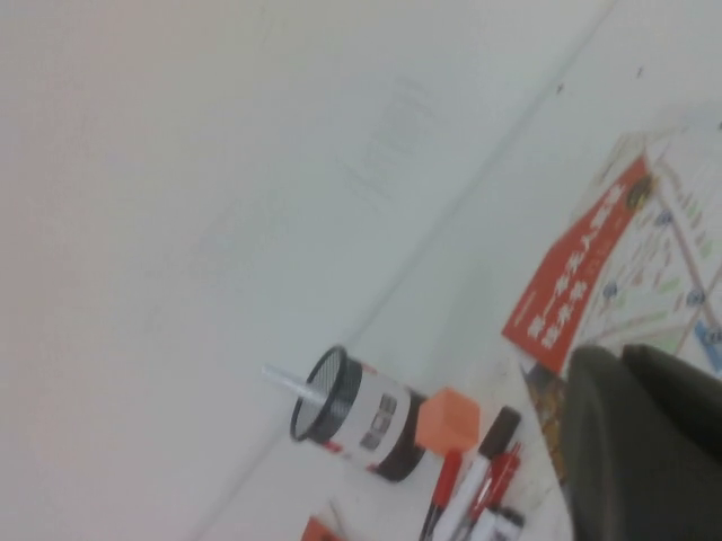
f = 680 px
How much is the distance from the spot at (549, 127) to the spot at (266, 407) in metres?
0.561 m.
How much is the distance from the spot at (364, 336) to the spot at (571, 36) in metres?
0.427 m.
How much is the distance from the spot at (704, 514) to the spot at (41, 53) in metres?
0.812 m.
Where along the depth axis is the spot at (364, 336), counting from the camera in metres?
0.887 m.
Relative to the camera, is the spot at (477, 207) nearer than the spot at (266, 407)?
Yes.
is the spot at (549, 127) further away than 1 m from cam
No.
how far away is the spot at (704, 514) from the camera in this shot
[metres]
0.061 m.
